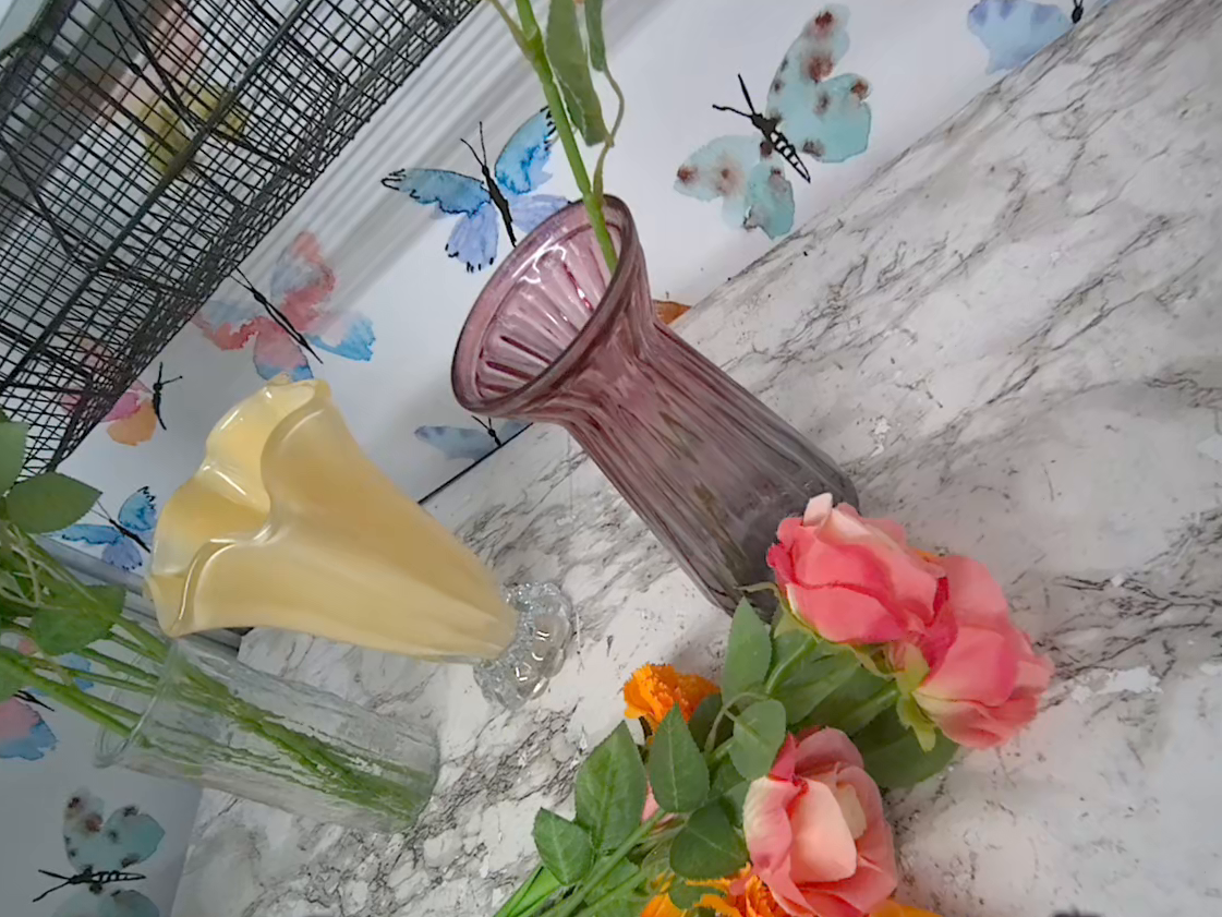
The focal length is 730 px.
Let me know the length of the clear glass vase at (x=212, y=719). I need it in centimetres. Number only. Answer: 18.9
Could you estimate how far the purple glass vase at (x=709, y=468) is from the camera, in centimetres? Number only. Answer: 33.4
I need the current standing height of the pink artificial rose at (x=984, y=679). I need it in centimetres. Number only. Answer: 5.6
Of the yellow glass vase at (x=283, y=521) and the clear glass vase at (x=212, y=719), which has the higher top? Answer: yellow glass vase
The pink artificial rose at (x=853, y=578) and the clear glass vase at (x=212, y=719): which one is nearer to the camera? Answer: pink artificial rose
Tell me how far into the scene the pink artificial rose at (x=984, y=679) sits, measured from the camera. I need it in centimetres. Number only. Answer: 29.5
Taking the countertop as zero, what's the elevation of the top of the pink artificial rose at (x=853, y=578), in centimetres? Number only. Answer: 10.0
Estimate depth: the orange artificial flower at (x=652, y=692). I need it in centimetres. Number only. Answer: 39.2
